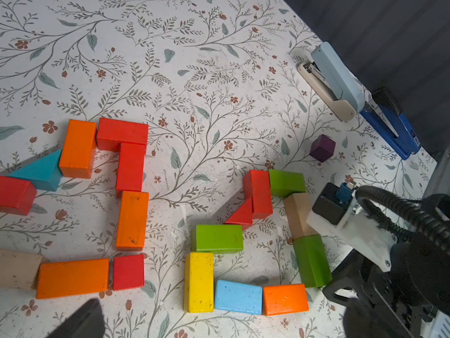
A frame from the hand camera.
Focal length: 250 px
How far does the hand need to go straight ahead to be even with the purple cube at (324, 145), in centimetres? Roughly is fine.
about 33cm

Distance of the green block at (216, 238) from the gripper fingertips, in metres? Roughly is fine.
about 0.20m

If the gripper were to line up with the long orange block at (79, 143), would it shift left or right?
left

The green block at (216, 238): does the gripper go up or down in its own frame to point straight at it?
down

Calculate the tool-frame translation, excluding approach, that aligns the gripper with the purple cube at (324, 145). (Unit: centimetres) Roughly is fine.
right by 17cm, down by 7cm

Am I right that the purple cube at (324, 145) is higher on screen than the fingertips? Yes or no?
yes

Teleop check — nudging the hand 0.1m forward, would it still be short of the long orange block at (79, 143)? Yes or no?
yes

